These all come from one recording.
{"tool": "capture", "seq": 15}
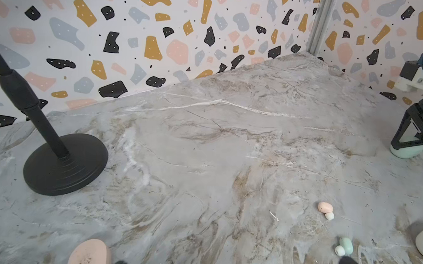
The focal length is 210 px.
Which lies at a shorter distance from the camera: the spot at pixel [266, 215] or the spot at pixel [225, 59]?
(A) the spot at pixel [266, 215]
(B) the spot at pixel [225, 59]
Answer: A
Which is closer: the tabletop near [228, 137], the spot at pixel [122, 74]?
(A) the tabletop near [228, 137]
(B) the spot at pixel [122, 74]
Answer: A
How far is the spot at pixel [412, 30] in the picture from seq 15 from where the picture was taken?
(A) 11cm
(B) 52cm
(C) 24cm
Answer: B
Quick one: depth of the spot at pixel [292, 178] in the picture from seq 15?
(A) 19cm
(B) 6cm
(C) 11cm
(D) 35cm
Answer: D
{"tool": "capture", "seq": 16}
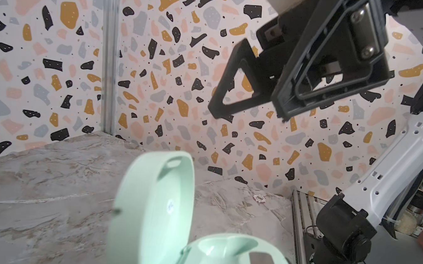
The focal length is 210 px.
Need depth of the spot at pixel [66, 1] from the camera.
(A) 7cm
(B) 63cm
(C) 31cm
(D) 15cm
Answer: B
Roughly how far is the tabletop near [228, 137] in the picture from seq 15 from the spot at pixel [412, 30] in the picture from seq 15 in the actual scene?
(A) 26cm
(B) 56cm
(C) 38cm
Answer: B
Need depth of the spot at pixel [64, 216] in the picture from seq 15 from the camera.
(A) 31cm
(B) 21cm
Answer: A
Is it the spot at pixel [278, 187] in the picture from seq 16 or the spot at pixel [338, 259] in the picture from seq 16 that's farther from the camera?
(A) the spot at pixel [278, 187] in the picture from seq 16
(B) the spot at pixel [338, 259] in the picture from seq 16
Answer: A
